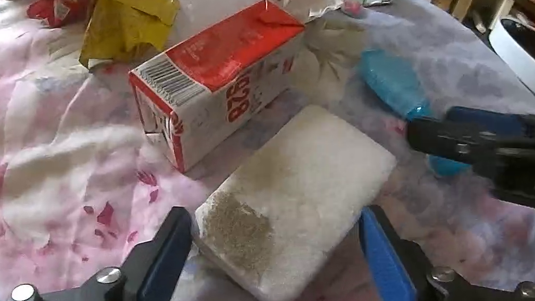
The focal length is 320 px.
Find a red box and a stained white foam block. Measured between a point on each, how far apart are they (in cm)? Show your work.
Red box: at (203, 88), depth ≈ 12.8 cm
Stained white foam block: at (272, 224), depth ≈ 11.2 cm
Offset across the image ≈ 5.8 cm
Depth offset = 12.8 - 11.2 = 1.6 cm
Total distance = √(offset across the image² + depth offset²) = √(5.8² + 1.6²) = 6.0 cm
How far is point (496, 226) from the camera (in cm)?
14.8
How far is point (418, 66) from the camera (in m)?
0.237
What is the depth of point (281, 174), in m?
0.124
